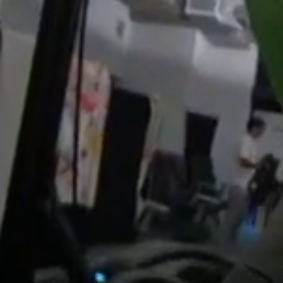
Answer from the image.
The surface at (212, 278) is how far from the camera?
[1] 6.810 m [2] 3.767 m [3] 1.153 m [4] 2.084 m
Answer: 3
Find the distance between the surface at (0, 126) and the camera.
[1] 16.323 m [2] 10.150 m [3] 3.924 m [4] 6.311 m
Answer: 3
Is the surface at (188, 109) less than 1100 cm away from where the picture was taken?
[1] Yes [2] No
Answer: 1
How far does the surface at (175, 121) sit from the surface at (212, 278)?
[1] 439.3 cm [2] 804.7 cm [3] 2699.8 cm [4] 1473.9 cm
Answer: 1
